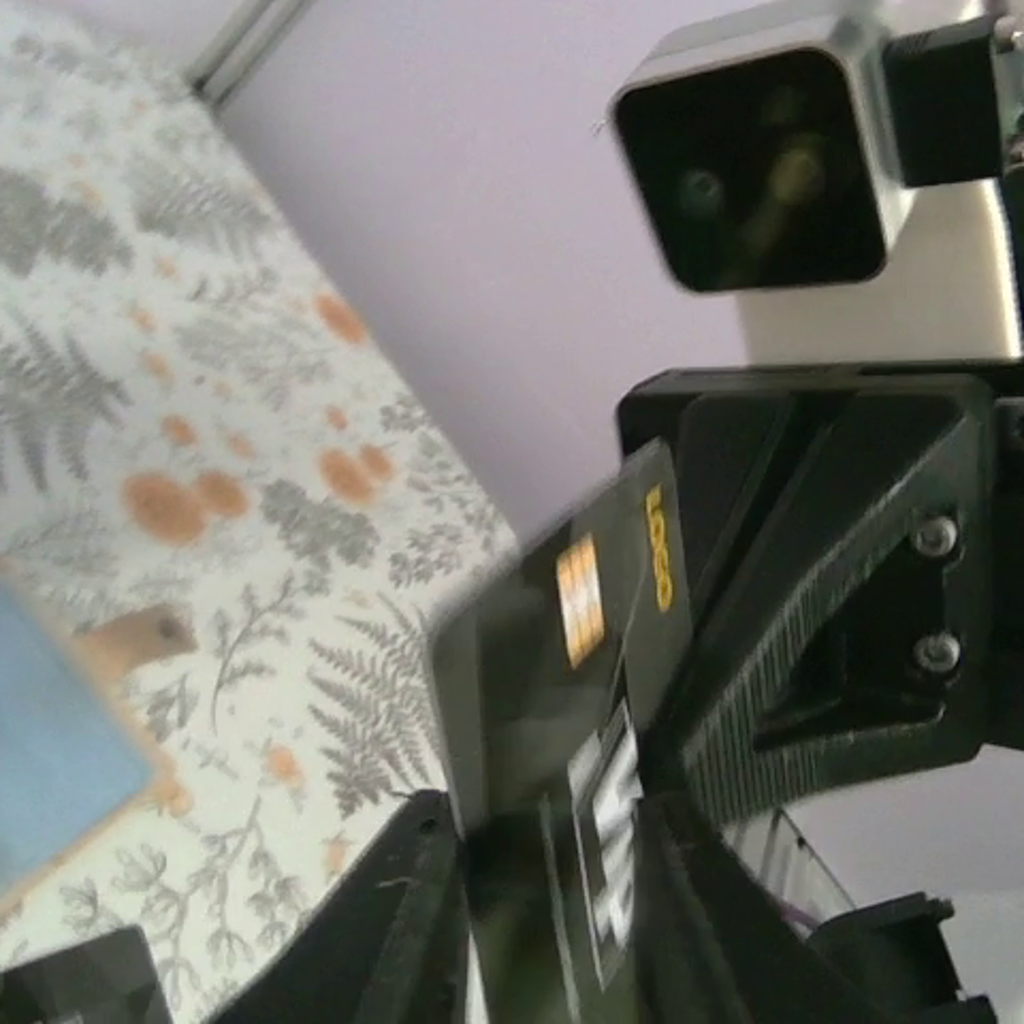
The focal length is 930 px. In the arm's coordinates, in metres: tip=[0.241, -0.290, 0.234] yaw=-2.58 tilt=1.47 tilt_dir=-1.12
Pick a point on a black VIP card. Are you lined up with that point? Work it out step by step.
Black VIP card: pixel (562, 645)
Going straight down, the gripper lands at: (541, 851)
Error right in the picture ~ -0.010 m (as if seen from straight overhead; perspective puts the point's pixel right of the landing spot)
Error up in the picture ~ 0.014 m
Picture right, in the arm's axes = (cos(yaw), sin(yaw)) = (cos(-2.58), sin(-2.58)) = (-0.846, -0.533)
Picture up, in the arm's axes = (-sin(yaw), cos(yaw)) = (0.533, -0.846)
Move = error right * picture right + error up * picture up = -0.010 * (-0.846, -0.533) + 0.014 * (0.533, -0.846) = (0.016, -0.007) m
Target = tip + move = (0.241, -0.290) + (0.016, -0.007) = (0.257, -0.297) m
Distance to move = sqrt(0.016**2 + (-0.007)**2) = 0.017 m
Lined up (within 0.02 m)? 0.017 < 0.02, so yes
